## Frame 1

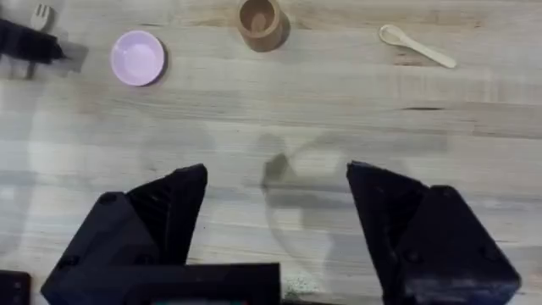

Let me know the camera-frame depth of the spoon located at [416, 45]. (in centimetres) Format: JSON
{"result_cm": 41.8}
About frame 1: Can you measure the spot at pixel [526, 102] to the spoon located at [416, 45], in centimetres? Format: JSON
{"result_cm": 16.3}
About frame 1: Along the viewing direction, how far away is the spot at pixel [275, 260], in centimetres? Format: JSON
{"result_cm": 43.5}
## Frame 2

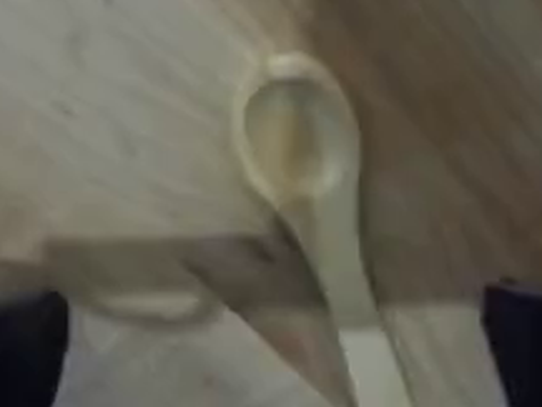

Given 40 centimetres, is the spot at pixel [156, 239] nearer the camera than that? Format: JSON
{"result": true}
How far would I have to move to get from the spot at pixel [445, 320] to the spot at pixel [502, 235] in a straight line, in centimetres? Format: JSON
{"result_cm": 2.5}
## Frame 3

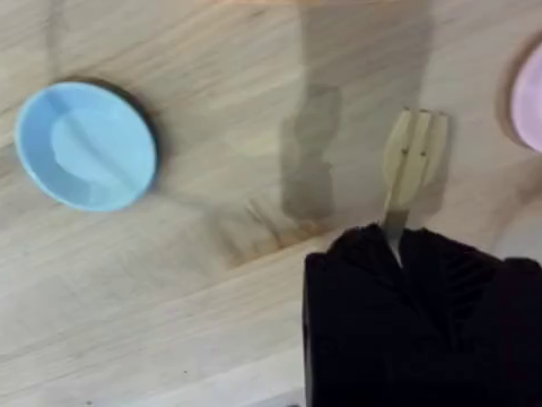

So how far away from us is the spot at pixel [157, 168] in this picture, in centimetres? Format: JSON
{"result_cm": 26.5}
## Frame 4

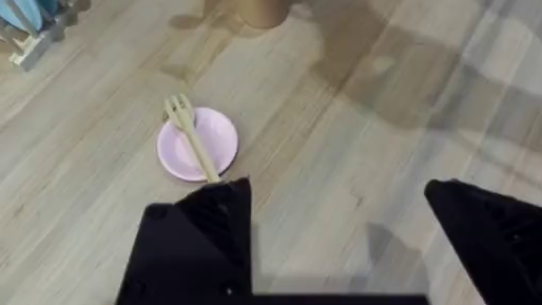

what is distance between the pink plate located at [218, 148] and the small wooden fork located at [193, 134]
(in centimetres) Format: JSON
{"result_cm": 2.8}
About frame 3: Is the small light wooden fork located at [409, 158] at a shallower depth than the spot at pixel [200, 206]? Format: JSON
{"result": true}
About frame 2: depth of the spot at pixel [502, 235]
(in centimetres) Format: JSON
{"result_cm": 20.2}
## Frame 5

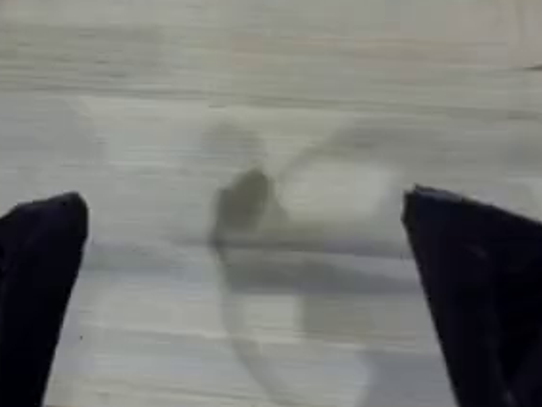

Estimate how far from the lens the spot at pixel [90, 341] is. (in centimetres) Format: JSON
{"result_cm": 44.5}
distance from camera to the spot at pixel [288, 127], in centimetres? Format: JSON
{"result_cm": 43.3}
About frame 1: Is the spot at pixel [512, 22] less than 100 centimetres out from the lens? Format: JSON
{"result": true}
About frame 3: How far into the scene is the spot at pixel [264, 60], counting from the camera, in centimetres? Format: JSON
{"result_cm": 23.4}
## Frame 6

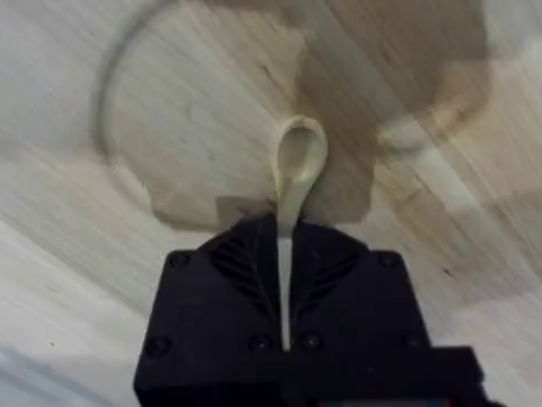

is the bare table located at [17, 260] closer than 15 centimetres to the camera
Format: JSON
{"result": false}
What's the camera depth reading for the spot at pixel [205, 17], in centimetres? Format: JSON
{"result_cm": 16.2}
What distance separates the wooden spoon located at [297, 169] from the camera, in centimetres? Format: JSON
{"result_cm": 19.7}
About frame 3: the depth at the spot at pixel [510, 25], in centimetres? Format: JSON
{"result_cm": 22.2}
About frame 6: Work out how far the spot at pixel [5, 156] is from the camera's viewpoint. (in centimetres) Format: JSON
{"result_cm": 19.3}
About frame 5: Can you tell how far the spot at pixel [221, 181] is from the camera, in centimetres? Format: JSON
{"result_cm": 43.6}
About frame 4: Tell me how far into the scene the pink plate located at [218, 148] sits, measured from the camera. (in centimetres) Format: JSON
{"result_cm": 37.9}
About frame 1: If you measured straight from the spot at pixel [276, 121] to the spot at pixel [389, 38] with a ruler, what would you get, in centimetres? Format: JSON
{"result_cm": 19.1}
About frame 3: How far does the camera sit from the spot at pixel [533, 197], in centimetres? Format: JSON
{"result_cm": 26.9}
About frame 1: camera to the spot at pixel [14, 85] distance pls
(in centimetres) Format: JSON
{"result_cm": 46.8}
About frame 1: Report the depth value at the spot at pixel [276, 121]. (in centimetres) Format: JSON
{"result_cm": 43.7}
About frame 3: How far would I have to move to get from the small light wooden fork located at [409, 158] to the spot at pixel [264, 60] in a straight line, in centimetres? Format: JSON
{"result_cm": 10.2}
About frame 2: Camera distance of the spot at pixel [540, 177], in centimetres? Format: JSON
{"result_cm": 19.6}
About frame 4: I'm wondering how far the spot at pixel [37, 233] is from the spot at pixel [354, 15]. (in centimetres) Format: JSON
{"result_cm": 41.0}
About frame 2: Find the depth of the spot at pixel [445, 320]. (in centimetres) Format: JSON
{"result_cm": 21.2}
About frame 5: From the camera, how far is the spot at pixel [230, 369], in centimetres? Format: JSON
{"result_cm": 44.3}
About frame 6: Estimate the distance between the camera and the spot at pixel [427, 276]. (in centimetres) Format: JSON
{"result_cm": 22.7}
